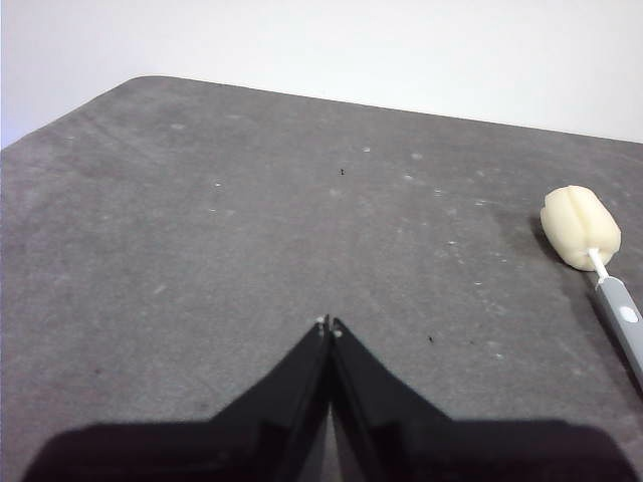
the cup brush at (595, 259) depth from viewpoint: 15 inches.
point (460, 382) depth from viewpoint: 11 inches.
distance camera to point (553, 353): 12 inches.
